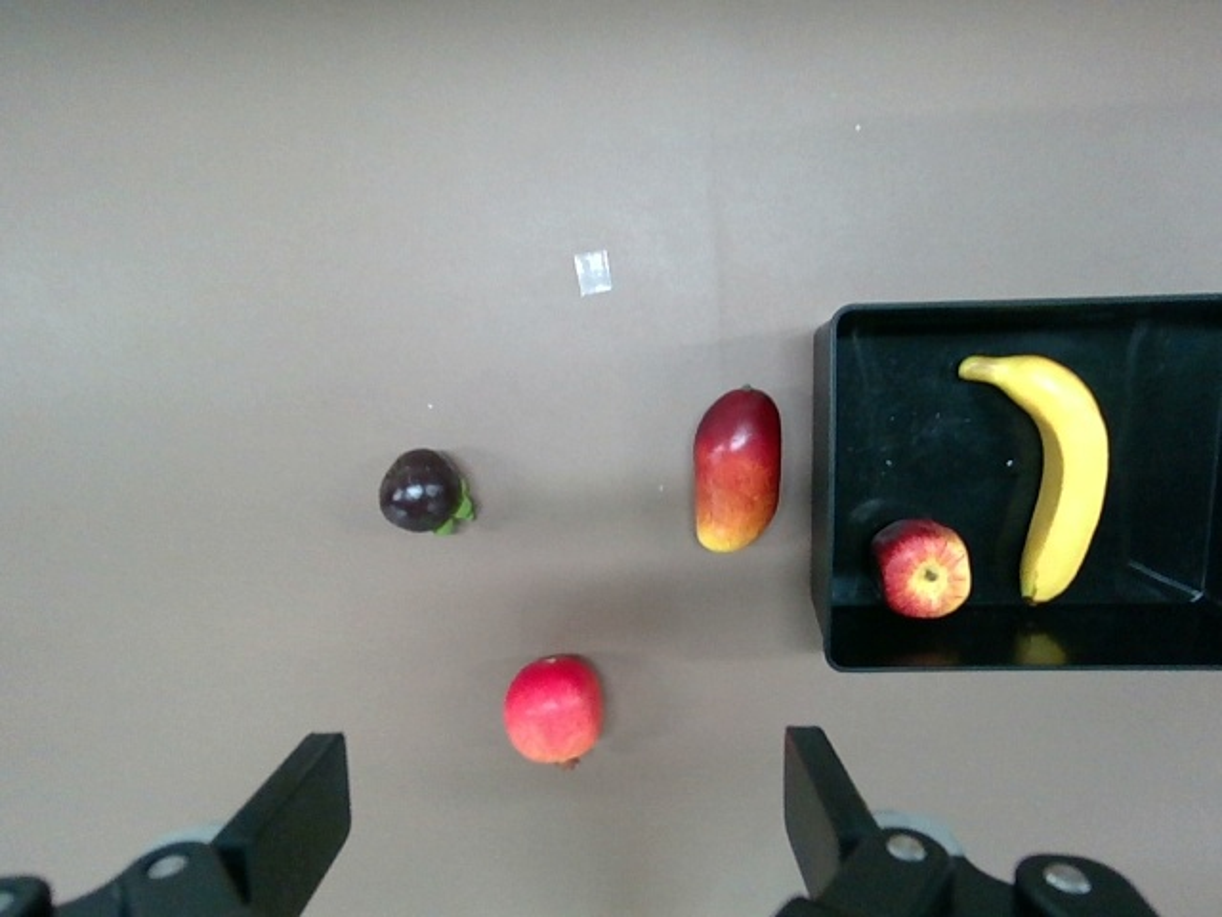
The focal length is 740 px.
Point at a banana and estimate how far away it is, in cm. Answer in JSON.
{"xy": [1062, 470], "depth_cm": 52.0}
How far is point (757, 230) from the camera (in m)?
0.54
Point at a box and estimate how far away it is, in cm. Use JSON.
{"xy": [896, 409], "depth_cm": 55.6}
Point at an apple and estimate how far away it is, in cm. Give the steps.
Pixel: (921, 568)
Edges: (913, 520), (935, 617)
Apparent span = √((935 - 913)² + (617 - 520)²) = 99 px
Actual span ≈ 6.9 cm
Distance from the camera = focal length × actual span / apparent span = 740 × 6.9 / 99 = 51.6 cm
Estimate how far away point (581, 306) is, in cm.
55.4
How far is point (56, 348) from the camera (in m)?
0.59
